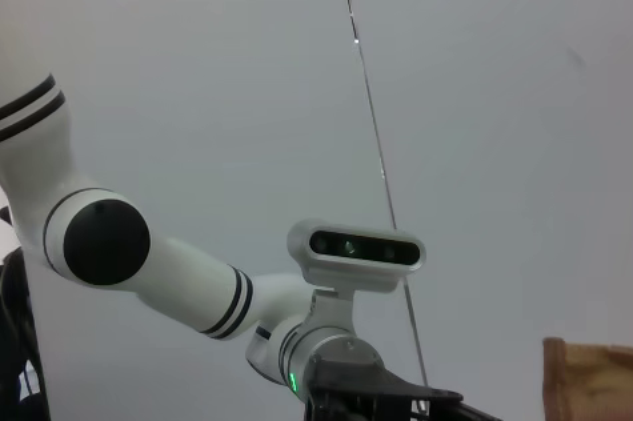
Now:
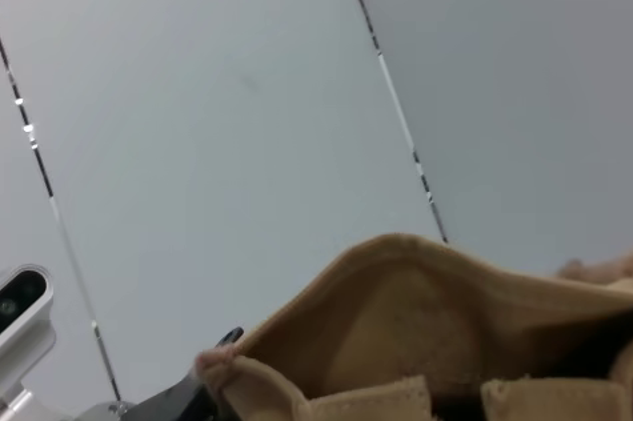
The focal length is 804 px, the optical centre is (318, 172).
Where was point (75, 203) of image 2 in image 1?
[393, 141]
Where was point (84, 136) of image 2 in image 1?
[408, 80]
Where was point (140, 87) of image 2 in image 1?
[465, 37]
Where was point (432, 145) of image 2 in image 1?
out of view
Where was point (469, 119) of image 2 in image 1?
out of view
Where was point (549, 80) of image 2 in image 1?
out of view
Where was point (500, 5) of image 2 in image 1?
out of view
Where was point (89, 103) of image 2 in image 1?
[417, 49]
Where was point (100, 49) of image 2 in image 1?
out of view
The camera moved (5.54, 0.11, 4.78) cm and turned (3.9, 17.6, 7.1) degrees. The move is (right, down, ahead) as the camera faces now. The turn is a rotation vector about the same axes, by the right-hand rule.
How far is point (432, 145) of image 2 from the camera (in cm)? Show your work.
In image 1: out of view, so can't triangulate
Depth by eye ~ 92.2 cm
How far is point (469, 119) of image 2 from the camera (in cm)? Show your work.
In image 1: out of view, so can't triangulate
Depth by eye ~ 86.5 cm
